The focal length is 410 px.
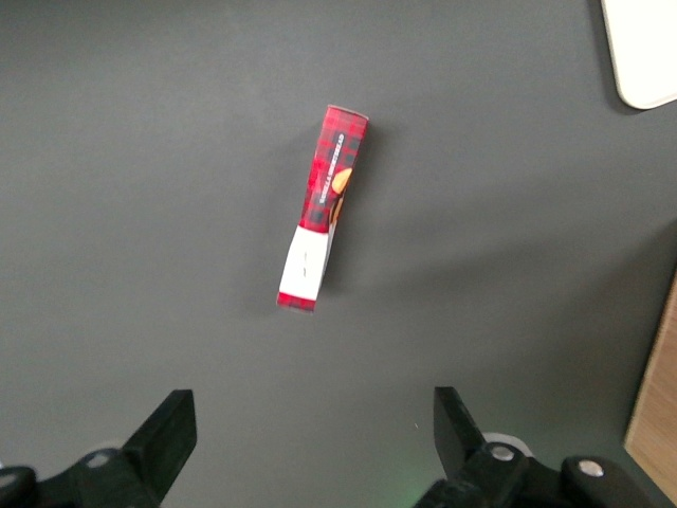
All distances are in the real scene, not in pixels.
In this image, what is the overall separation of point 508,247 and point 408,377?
0.730 ft

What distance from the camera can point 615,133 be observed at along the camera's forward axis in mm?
479

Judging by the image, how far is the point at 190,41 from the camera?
45.9cm

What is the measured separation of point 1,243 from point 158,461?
1.867 ft

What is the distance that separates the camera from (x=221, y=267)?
0.53m

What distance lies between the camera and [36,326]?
0.56 meters

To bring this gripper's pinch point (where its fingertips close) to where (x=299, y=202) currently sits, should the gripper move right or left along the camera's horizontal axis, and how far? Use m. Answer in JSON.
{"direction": "left", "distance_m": 0.039}

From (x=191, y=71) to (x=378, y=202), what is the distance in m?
0.26

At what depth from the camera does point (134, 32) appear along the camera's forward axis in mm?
458

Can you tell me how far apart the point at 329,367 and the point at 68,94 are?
1.536 feet

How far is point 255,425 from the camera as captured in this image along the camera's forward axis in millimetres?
602

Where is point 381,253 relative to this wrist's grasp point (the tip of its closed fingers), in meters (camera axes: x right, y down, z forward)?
(0.063, -0.060, 0.362)

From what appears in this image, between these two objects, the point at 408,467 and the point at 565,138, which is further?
the point at 408,467

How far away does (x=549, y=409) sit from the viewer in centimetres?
58.5

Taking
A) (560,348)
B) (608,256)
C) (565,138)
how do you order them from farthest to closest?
(560,348) > (608,256) > (565,138)

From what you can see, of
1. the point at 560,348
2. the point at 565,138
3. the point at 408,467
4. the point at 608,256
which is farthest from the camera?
the point at 408,467

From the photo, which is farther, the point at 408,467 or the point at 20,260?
the point at 408,467

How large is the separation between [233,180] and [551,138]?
38.4 centimetres

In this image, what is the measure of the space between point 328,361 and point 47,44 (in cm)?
50.8

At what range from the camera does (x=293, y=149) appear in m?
0.49

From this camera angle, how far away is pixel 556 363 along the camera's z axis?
0.56 metres

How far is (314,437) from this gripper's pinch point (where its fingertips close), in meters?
0.49

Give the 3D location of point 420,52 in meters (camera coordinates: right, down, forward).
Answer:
(0.089, -0.233, 0.458)

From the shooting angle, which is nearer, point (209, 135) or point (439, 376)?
point (209, 135)

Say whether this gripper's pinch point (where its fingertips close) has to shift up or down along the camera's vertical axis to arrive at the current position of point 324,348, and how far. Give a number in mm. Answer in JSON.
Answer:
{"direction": "down", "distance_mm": 70}

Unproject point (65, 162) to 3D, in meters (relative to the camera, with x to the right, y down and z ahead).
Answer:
(-0.339, -0.119, 0.499)

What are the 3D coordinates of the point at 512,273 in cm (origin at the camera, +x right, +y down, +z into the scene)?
(22.1, 1.8, 52.9)
